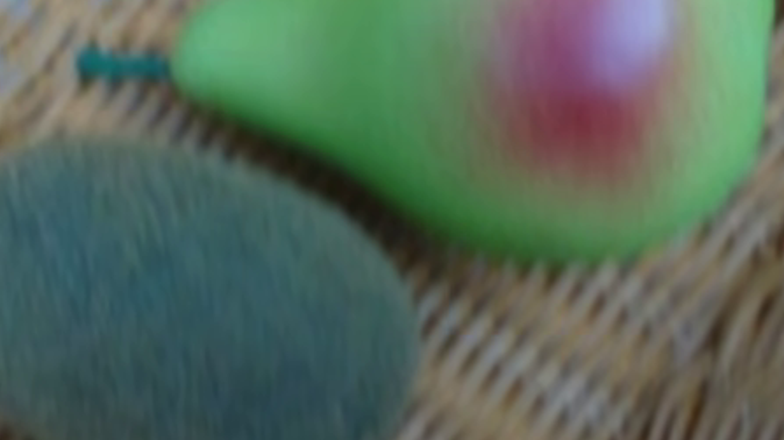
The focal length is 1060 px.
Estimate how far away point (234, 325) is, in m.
0.15
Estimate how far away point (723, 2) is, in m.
0.15
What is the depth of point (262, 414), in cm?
14.9
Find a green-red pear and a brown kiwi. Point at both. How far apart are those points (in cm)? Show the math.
Green-red pear: at (495, 79), depth ≈ 15.1 cm
Brown kiwi: at (171, 342), depth ≈ 14.7 cm
Offset across the image ≈ 5.9 cm
Depth offset = 15.1 - 14.7 = 0.4 cm
Distance = √(offset across the image² + depth offset²) = √(5.9² + 0.4²) = 5.9 cm
